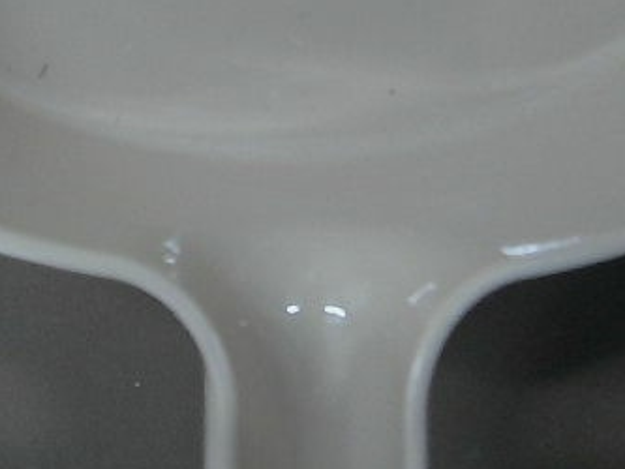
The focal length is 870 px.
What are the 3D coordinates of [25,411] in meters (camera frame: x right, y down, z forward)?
(-0.060, 0.037, 0.180)

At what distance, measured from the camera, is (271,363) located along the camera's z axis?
0.14 metres

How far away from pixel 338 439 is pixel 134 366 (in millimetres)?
57

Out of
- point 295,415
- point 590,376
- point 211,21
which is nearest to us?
point 295,415

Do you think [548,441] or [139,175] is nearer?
[139,175]

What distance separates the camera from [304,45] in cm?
17.1

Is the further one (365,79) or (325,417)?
(365,79)

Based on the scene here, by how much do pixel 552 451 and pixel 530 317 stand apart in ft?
0.10

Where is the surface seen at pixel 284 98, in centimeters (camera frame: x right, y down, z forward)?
(-0.5, -2.6, 16.9)

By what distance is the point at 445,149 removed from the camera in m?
0.17

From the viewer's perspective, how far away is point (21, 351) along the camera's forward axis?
0.584 feet

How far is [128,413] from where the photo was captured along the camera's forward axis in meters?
0.18

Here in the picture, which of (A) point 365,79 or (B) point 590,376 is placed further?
(B) point 590,376

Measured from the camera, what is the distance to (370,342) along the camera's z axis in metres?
0.14

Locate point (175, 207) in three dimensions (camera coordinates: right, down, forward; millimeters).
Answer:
(-24, -5, 152)

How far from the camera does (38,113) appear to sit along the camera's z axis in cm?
16.4

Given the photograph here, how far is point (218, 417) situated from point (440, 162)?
63 millimetres

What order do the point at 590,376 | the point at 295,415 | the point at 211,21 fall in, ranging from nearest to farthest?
the point at 295,415 → the point at 211,21 → the point at 590,376

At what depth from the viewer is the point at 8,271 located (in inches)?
6.90

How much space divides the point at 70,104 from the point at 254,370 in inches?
2.58

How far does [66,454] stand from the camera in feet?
0.60

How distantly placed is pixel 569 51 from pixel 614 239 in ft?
0.16
